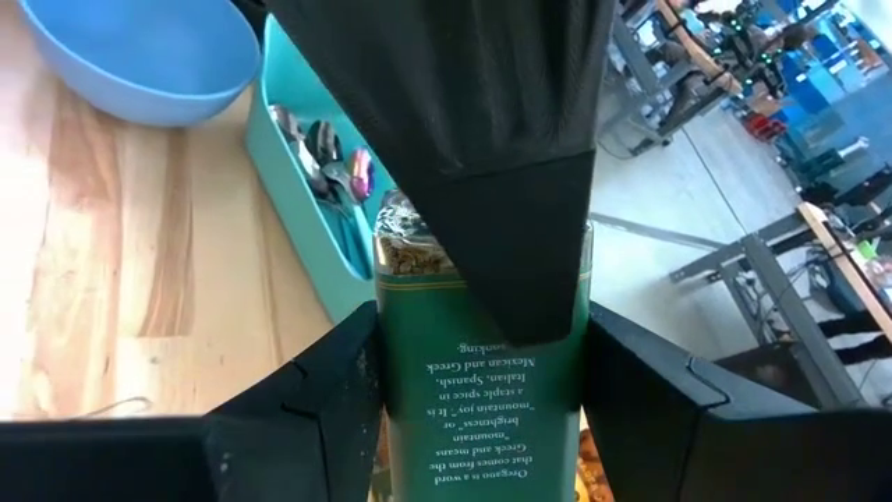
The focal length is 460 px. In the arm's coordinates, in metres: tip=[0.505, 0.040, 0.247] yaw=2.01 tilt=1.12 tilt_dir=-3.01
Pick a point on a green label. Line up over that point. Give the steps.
Green label: at (481, 405)
Spot straight below the gripper: (241, 493)
Offset right in the image ≈ -0.007 m, after correcting for the viewing angle (in raw pixels, the point is right of the landing spot)
Offset up in the image ≈ -0.022 m, after correcting for the viewing angle (in raw pixels, the point is above the landing spot)
Image right, in the arm's axes = (cos(yaw), sin(yaw)) = (cos(2.01), sin(2.01)) = (-0.425, 0.905)
Image up, in the arm's axes = (-sin(yaw), cos(yaw)) = (-0.905, -0.425)
Move = offset right × image right + offset up × image up = -0.007 × (-0.425, 0.905) + (-0.022) × (-0.905, -0.425) = (0.023, 0.003) m
Target = tip + move = (0.505, 0.040) + (0.023, 0.003) = (0.528, 0.043) m
Length of the move = √(0.023² + 0.003²) = 0.023 m
Already lined up (within 0.02 m)? 0.023 ≥ 0.02, so no
